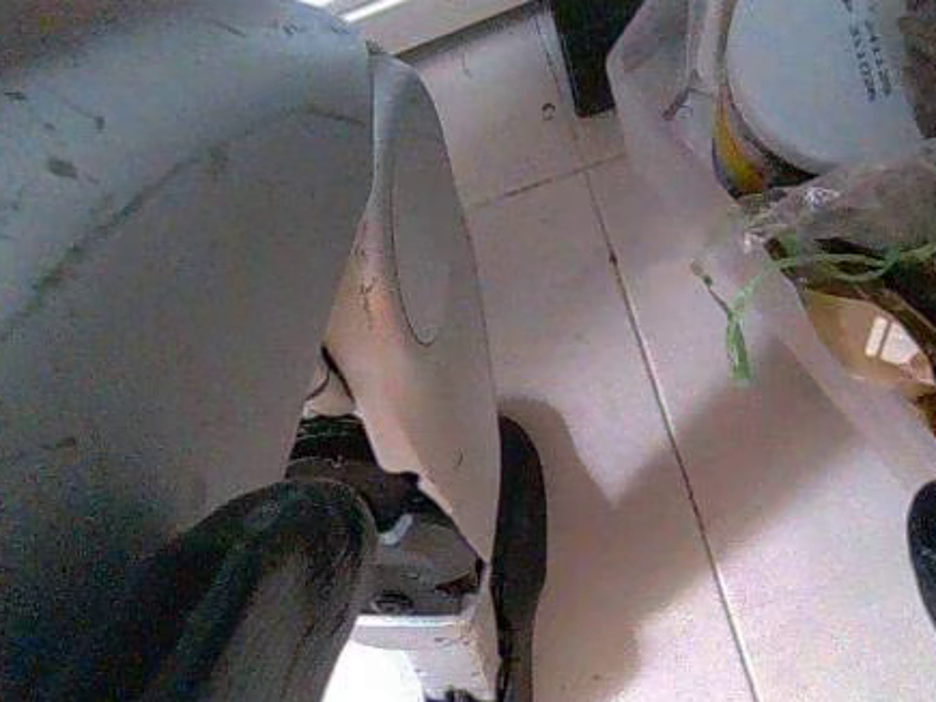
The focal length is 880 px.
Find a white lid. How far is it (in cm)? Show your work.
Pixel: (816, 91)
Edge pixels: (732, 92), (878, 29)
Apparent size = sqrt((878 - 732)**2 + (92 - 29)**2) = 159 px
Physical size ~ 3.8 cm
Depth = focal length * physical size / apparent size = 880 * 3.8 / 159 = 21.0 cm
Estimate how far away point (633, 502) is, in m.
0.590
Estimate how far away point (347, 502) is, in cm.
9.8
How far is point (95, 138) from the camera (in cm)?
9.5
